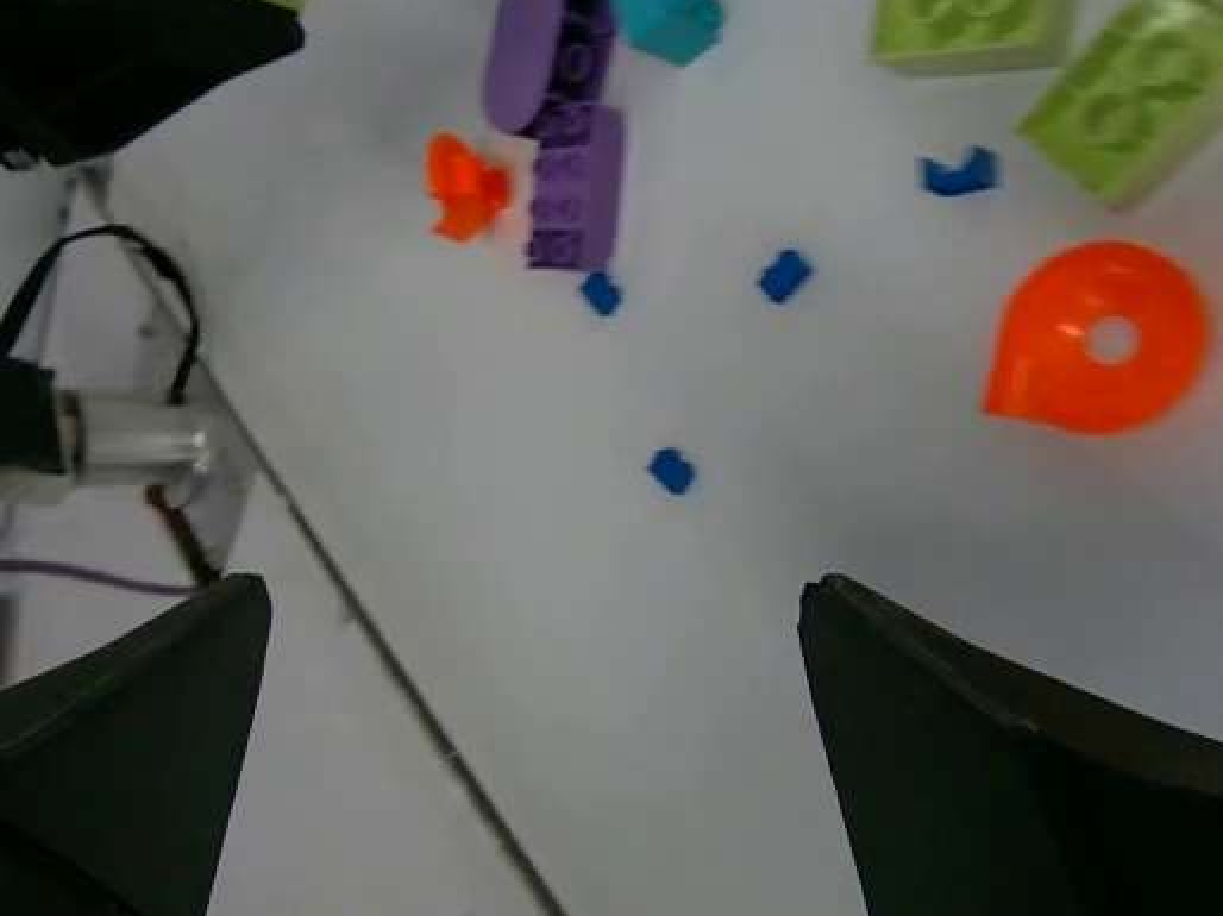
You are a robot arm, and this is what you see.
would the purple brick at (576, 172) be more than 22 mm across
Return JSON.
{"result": true}
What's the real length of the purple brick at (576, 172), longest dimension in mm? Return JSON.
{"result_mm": 60}
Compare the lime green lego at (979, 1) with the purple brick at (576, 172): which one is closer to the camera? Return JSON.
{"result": "lime green lego"}
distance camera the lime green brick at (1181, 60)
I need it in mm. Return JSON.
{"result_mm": 211}
